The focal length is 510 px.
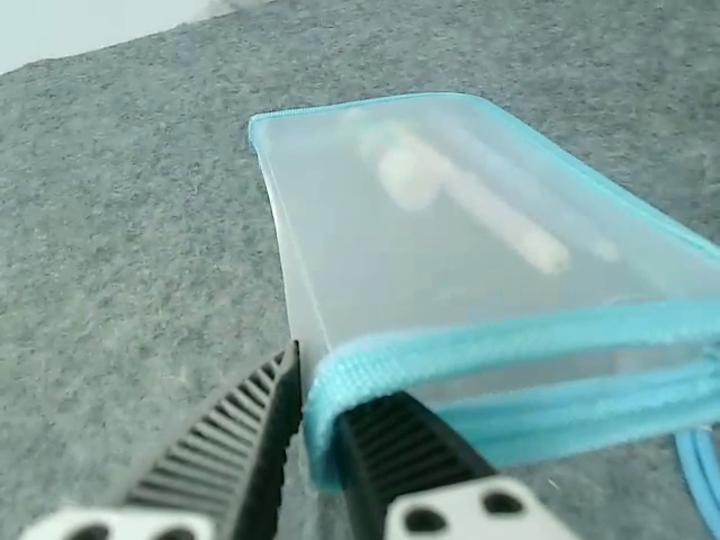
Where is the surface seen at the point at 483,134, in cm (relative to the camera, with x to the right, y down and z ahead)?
(6.4, -7.0, 26.2)

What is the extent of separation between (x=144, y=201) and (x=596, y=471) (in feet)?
0.797

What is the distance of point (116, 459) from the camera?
19.3 cm

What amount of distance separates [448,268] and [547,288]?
0.121 feet

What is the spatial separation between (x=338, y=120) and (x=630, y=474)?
20.8 cm

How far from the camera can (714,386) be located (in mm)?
139

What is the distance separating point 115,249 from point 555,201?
211 mm

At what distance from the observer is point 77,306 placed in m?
0.237

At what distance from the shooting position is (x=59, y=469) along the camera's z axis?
193 mm

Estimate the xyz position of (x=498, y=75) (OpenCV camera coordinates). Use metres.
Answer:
(0.085, -0.116, 0.305)

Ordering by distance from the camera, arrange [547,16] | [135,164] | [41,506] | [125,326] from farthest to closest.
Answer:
[547,16], [135,164], [125,326], [41,506]

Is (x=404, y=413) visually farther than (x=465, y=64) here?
No

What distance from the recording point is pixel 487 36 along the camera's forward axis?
331 mm

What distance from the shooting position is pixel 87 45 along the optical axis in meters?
0.370

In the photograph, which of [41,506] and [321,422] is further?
[41,506]

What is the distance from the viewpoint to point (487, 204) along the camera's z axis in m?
0.222

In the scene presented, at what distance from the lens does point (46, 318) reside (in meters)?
0.234

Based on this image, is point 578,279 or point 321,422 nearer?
point 321,422

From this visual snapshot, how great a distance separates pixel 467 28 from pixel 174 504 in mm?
342

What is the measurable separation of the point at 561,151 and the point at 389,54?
0.136 m

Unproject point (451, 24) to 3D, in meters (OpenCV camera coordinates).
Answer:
(0.063, -0.165, 0.343)

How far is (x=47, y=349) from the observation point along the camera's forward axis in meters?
0.225

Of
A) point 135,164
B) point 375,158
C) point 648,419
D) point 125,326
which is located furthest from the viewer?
point 135,164
